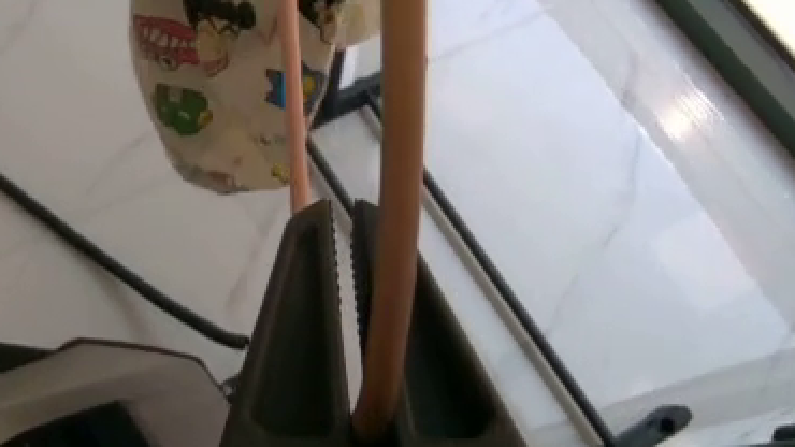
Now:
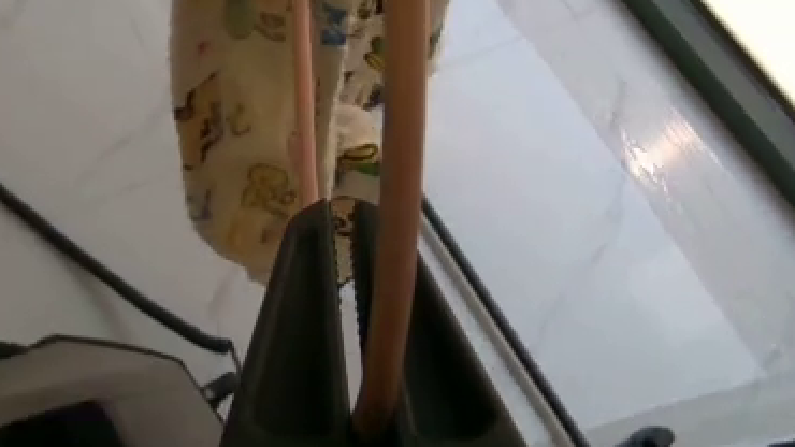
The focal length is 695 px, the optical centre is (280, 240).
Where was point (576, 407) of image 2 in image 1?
[593, 388]
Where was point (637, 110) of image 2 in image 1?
[650, 86]
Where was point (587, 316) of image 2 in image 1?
[602, 298]
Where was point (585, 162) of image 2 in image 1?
[597, 142]
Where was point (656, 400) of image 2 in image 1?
[675, 376]
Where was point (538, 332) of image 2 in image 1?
[553, 314]
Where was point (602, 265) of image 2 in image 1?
[616, 245]
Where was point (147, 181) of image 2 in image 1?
[162, 180]
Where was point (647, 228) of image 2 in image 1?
[662, 207]
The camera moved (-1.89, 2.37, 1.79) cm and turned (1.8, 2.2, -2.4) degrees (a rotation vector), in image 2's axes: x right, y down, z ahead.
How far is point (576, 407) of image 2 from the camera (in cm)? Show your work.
Same point in image 1: (593, 388)
Lens distortion: small
With the camera's turn undone = (593, 388) rotated by (-1.8, -2.2, 2.4) degrees = (557, 421)
Shift in x = 557 - 576 = -19 px
Pixels from centre = 557 - 280 = 277 px
Depth = (focal length · move right - pixels from centre · move ahead) / shift = (695 · (-1.89) - 277 · 1.79) / (-19) = (-1313.55 - 495.83) / (-19) = -1809.38 / (-19) = 95.2 cm
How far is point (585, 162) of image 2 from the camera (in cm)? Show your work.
Same point in image 1: (597, 142)
Lens distortion: small
With the camera's turn undone = (597, 142) rotated by (-1.8, -2.2, 2.4) degrees = (568, 178)
Shift in x = 568 - 585 = -17 px
Pixels from centre = 568 - 280 = 288 px
Depth = (focal length · move right - pixels from centre · move ahead) / shift = (695 · (-1.89) - 288 · 1.79) / (-17) = (-1313.55 - 515.52) / (-17) = -1829.07 / (-17) = 107.6 cm
